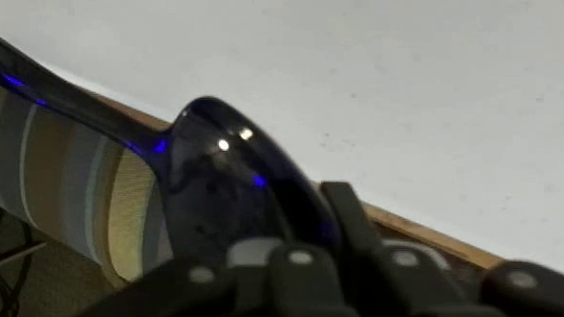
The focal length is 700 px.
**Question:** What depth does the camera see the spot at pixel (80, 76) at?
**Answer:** 0.306 m

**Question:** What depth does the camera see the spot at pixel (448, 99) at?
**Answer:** 0.237 m

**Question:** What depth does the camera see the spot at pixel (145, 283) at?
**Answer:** 0.115 m

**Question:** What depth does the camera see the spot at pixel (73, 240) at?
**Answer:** 0.426 m

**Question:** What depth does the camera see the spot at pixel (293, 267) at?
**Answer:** 0.125 m

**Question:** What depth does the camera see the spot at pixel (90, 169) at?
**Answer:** 0.396 m

